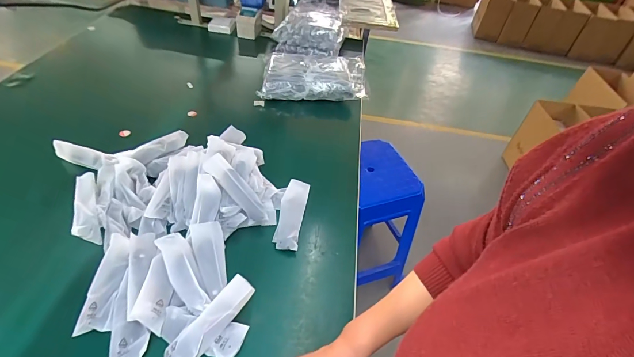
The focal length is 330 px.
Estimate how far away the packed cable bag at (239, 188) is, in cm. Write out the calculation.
Edge pixels: (209, 158), (267, 221)
Real span ≈ 16.3 cm
Apparent span = sqrt((267 - 209)^2 + (221 - 158)^2) = 86 px
Depth = focal length * real span / apparent span = 330 * 16.3 / 86 = 62.5 cm
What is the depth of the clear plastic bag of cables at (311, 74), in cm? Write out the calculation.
Edge pixels: (263, 76), (364, 79)
Real span ≈ 31.3 cm
Apparent span = sqrt((364 - 263)^2 + (79 - 76)^2) = 101 px
Depth = focal length * real span / apparent span = 330 * 31.3 / 101 = 102.3 cm
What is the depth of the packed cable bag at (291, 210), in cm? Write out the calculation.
Edge pixels: (298, 180), (284, 250)
Real span ≈ 14.2 cm
Apparent span = sqrt((298 - 284)^2 + (250 - 180)^2) = 71 px
Depth = focal length * real span / apparent span = 330 * 14.2 / 71 = 66.0 cm
